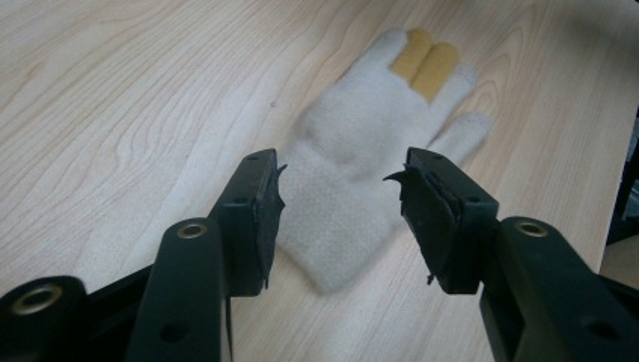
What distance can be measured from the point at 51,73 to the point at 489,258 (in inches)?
9.52

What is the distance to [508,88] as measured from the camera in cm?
25.6

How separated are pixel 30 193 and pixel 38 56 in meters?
0.087

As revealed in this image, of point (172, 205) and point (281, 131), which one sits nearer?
point (172, 205)

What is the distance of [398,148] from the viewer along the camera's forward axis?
0.214m

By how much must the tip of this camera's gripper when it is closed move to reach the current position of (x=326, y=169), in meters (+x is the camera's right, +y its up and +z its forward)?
(-0.001, 0.002, 0.092)

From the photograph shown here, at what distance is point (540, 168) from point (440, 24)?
0.453 ft

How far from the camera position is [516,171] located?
22.8 centimetres

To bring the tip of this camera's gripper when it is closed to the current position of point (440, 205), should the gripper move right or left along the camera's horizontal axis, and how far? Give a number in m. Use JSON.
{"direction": "right", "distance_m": 0.027}

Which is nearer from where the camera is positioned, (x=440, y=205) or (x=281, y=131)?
(x=440, y=205)

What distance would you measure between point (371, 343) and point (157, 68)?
0.672 feet

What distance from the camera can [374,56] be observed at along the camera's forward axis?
22.1 centimetres

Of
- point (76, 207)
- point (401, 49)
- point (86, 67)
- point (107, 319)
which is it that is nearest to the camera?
point (107, 319)

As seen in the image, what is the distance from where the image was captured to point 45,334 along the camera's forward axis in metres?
0.051

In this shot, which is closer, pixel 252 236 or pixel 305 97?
pixel 252 236

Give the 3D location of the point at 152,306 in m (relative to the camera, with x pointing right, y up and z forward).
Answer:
(-0.028, -0.021, 0.055)

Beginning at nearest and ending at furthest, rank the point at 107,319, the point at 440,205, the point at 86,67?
the point at 107,319 < the point at 440,205 < the point at 86,67

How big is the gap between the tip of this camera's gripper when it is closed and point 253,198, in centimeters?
3.5

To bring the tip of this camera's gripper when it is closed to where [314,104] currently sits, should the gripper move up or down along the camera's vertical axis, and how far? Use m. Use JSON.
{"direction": "up", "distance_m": 0.043}

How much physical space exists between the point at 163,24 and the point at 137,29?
1.6cm

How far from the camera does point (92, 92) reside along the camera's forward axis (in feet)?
0.626

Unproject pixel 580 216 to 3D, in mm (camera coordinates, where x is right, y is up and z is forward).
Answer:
(181, -24, 224)

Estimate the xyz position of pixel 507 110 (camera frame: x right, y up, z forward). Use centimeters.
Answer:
(14.2, 5.3, 24.7)

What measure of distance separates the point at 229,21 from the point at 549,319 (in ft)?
0.801

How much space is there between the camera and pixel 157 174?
0.180 metres

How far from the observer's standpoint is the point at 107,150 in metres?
0.180

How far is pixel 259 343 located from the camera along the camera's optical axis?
0.160 m
